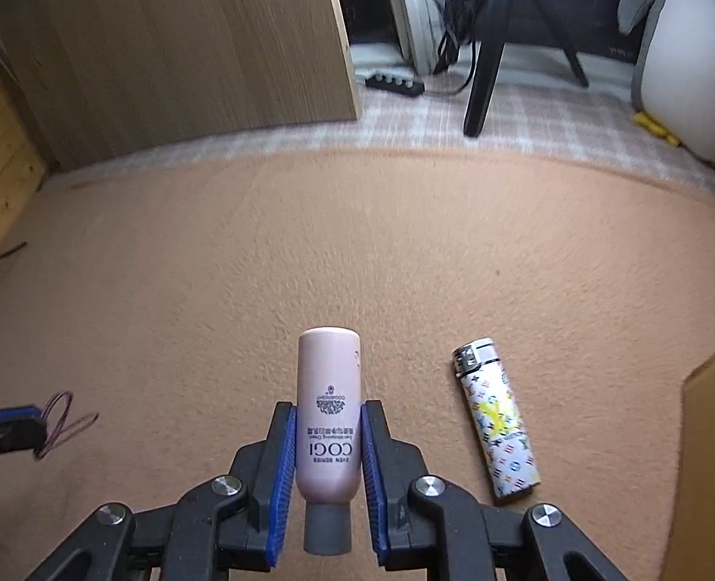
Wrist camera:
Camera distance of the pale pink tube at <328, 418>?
In this image, the depth of the pale pink tube at <328, 418> is roughly 4.0 inches.
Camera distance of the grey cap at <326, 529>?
In this image, the depth of the grey cap at <326, 529> is roughly 3.7 inches.
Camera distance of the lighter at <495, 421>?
In this image, the depth of the lighter at <495, 421> is roughly 6.8 inches.
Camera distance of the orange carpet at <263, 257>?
In this image, the depth of the orange carpet at <263, 257> is roughly 10.9 inches.
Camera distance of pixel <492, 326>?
In this image, the depth of pixel <492, 326> is roughly 8.3 inches.
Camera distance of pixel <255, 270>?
In this image, the depth of pixel <255, 270> is roughly 10.7 inches.
